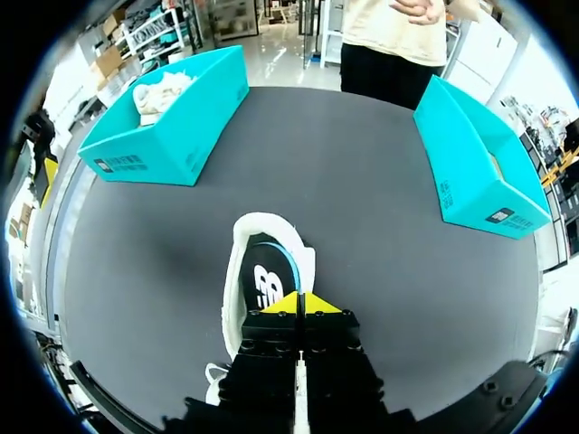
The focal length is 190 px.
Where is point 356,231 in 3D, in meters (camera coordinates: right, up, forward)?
(0.076, -0.013, 0.257)

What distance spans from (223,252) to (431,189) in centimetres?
36.6

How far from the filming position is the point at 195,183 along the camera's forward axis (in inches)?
11.12

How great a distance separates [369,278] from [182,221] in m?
0.289

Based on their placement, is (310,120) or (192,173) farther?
(310,120)

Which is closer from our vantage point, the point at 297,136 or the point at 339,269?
the point at 339,269

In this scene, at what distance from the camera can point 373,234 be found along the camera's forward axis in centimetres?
25.6

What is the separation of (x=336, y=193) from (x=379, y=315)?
18.3 centimetres

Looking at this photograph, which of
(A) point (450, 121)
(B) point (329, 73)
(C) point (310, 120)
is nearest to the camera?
(A) point (450, 121)

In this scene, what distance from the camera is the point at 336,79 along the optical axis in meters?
1.757

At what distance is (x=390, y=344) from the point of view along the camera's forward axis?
19.9 cm

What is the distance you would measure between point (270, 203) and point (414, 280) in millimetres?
238

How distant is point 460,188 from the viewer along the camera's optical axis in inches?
8.58

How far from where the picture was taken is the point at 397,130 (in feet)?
1.126

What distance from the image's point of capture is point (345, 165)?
298 millimetres

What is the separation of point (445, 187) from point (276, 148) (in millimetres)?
307

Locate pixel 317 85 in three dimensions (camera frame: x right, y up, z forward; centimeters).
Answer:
(17.3, 149.8, 167.6)

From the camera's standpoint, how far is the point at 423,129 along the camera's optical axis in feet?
1.069

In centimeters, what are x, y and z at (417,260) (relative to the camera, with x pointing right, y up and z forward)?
(17.1, -5.7, 24.2)

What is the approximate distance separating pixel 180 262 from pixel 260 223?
0.181m

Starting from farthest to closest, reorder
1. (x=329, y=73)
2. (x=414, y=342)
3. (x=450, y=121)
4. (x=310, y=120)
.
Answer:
(x=329, y=73) → (x=310, y=120) → (x=450, y=121) → (x=414, y=342)

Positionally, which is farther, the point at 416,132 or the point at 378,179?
the point at 416,132

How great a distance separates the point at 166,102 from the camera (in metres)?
0.292
